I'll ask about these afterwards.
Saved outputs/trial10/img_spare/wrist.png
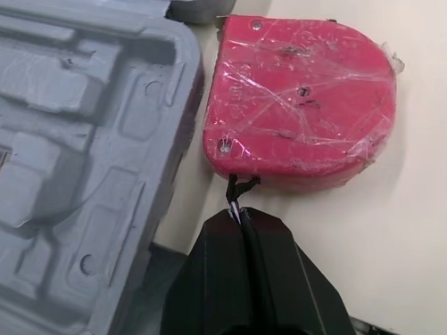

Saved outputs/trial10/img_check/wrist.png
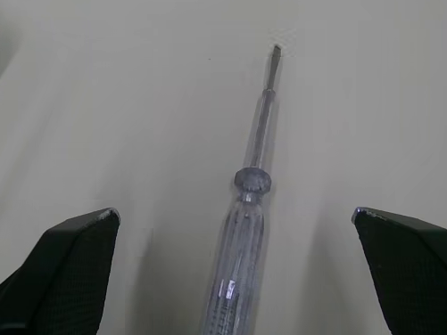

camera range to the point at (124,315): 10.5 centimetres
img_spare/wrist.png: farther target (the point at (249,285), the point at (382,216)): the point at (382,216)
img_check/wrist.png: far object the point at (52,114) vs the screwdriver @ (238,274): the point at (52,114)
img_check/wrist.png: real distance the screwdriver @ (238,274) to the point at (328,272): 3.1 centimetres
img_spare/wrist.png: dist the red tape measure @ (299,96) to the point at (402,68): 4.4 centimetres
